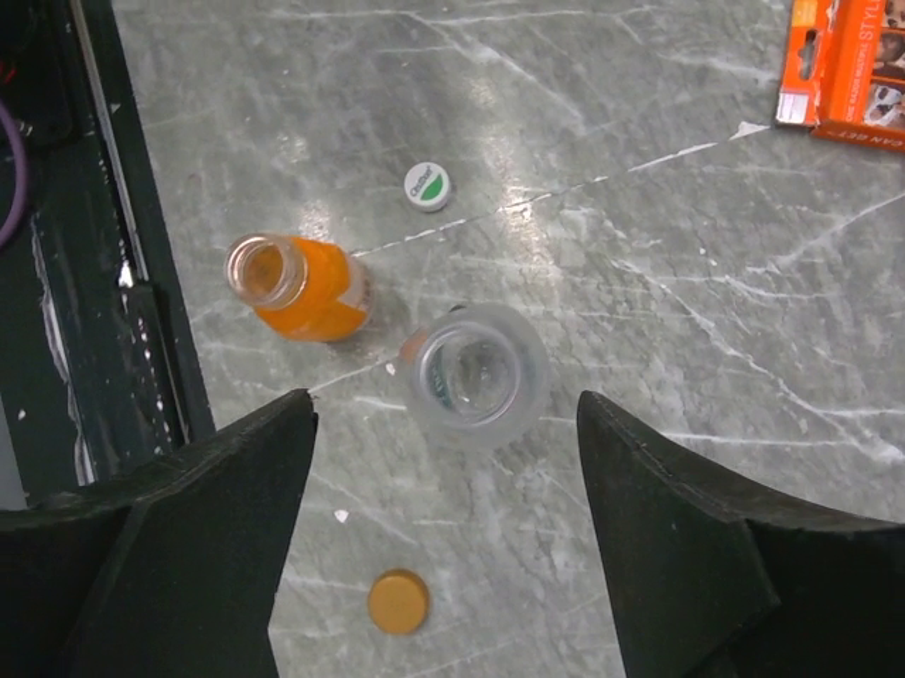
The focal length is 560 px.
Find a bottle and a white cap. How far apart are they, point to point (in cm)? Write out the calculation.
Bottle: at (303, 286), depth ≈ 29.5 cm
White cap: at (429, 187), depth ≈ 38.2 cm
Offset in the image plane ≈ 9.7 cm
Depth offset = 38.2 - 29.5 = 8.7 cm
Distance = sqrt(offset in the image plane^2 + depth offset^2) = sqrt(9.7^2 + 8.7^2) = 13.0 cm
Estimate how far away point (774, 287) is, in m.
0.37
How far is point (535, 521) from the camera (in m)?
0.37
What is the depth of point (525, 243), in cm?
38.6
